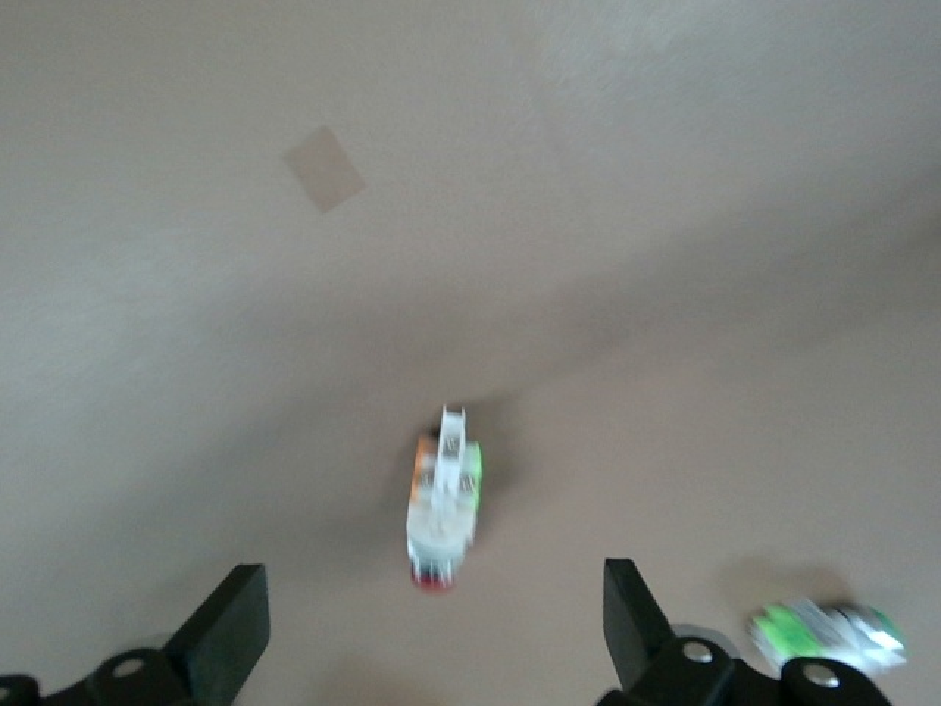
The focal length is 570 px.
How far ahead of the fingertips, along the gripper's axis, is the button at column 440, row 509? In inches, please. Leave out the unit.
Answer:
3.6
